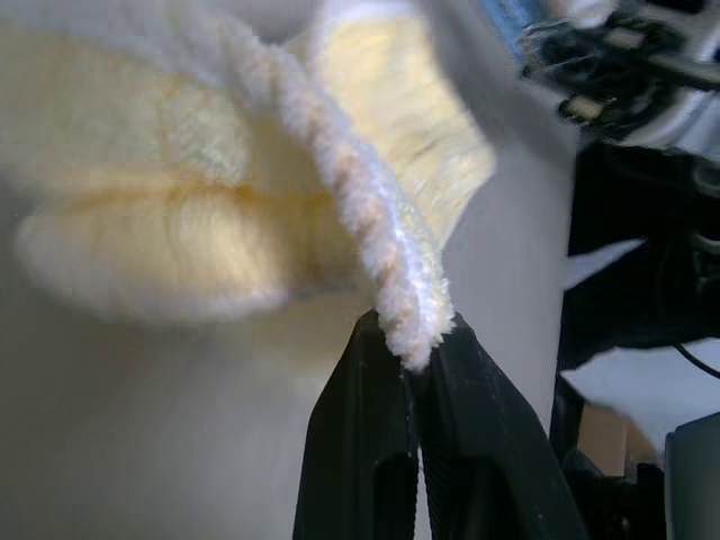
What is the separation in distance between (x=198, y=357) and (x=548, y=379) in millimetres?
225

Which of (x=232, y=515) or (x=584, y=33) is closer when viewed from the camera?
(x=232, y=515)

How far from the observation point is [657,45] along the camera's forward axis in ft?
0.707

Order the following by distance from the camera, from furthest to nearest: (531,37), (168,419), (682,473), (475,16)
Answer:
(475,16)
(682,473)
(531,37)
(168,419)

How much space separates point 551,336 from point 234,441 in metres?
0.229

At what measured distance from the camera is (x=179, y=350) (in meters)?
0.127

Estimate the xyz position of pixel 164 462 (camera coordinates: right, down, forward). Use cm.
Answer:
(-5.8, 5.7, 12.9)

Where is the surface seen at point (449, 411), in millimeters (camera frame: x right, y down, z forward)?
(13, 20, 64)

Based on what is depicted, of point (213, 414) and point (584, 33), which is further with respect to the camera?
point (584, 33)

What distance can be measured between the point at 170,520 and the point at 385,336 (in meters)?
0.102

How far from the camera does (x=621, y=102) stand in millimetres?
234

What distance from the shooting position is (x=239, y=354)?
136mm

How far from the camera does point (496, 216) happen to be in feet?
0.967

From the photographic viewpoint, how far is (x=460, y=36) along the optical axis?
359mm

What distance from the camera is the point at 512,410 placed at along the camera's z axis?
65 mm

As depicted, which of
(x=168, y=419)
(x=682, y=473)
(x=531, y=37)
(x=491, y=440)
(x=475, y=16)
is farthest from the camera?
(x=475, y=16)

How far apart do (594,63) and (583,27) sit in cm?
1.8

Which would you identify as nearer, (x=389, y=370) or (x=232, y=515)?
(x=389, y=370)

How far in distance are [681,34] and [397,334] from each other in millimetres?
244

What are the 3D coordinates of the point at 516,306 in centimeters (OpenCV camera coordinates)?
(9.8, 2.2, 27.9)

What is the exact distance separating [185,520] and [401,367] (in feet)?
0.337

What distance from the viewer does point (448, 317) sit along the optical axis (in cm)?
7.5

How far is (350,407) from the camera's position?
0.209 feet
